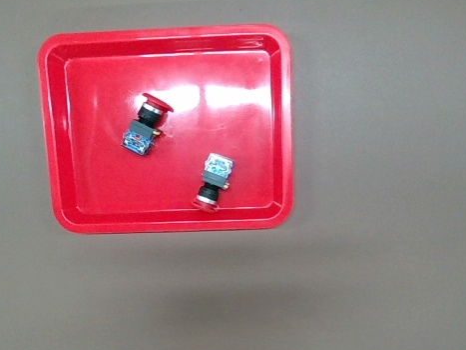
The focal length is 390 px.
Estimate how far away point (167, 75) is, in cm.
53.2
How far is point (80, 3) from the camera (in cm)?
52.0
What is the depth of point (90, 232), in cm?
54.5
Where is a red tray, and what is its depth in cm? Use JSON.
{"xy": [222, 76], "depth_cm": 53.0}
